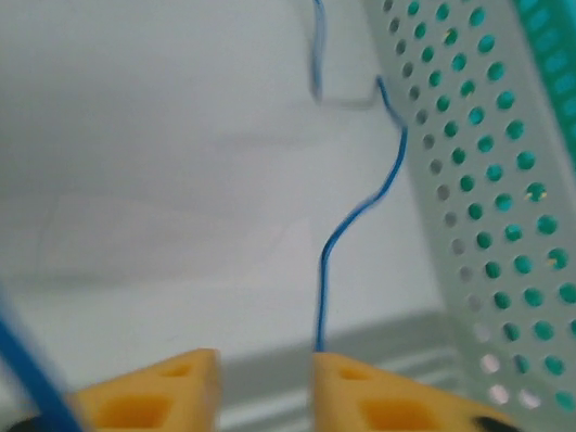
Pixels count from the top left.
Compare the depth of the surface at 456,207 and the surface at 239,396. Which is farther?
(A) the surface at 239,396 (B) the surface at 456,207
(B)
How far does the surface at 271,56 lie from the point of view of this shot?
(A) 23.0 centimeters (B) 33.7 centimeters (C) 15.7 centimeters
(A)
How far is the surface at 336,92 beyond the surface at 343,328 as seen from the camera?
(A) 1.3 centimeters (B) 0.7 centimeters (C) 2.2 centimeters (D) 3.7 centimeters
(D)
